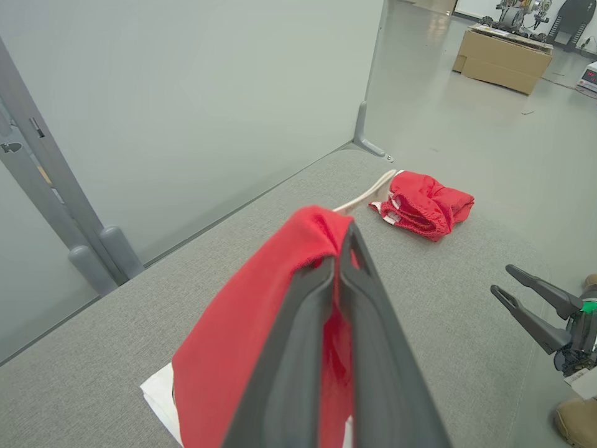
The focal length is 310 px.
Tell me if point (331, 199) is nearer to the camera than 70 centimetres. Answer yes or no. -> Yes
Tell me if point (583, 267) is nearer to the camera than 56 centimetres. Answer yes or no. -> No
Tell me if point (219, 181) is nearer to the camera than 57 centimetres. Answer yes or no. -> No
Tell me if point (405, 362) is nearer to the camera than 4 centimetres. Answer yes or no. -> No
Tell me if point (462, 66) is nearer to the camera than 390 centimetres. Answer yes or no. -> Yes
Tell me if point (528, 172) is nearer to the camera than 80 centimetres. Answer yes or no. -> No
